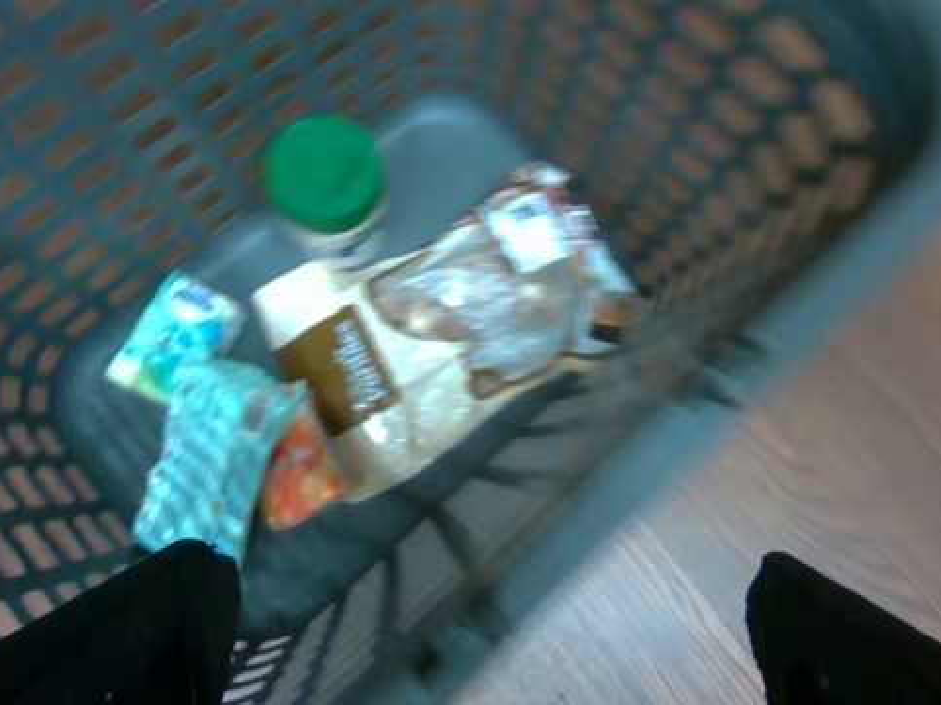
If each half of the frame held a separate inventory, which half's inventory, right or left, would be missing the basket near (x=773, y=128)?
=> Left.
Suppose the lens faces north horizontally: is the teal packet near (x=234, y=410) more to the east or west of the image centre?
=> West.
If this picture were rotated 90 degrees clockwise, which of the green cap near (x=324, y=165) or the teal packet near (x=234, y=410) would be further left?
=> The teal packet.
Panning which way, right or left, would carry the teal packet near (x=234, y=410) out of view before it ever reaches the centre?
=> Right.
